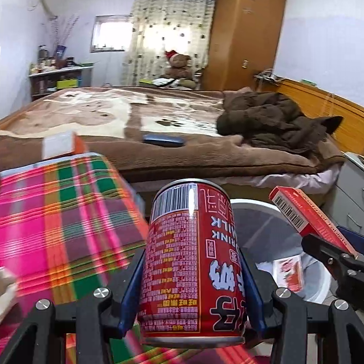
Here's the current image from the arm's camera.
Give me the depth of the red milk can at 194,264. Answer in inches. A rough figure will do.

~3 inches

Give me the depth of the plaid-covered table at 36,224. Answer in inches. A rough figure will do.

~10 inches

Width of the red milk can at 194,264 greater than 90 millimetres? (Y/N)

N

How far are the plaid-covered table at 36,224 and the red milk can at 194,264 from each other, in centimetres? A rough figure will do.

~29 centimetres

